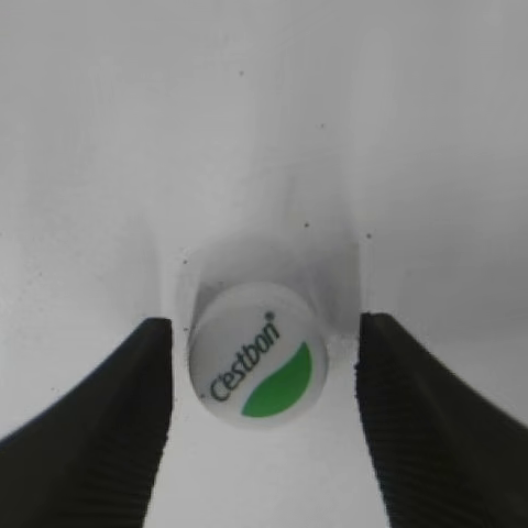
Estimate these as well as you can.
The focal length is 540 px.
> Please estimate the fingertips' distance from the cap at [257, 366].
around 1.1 centimeters
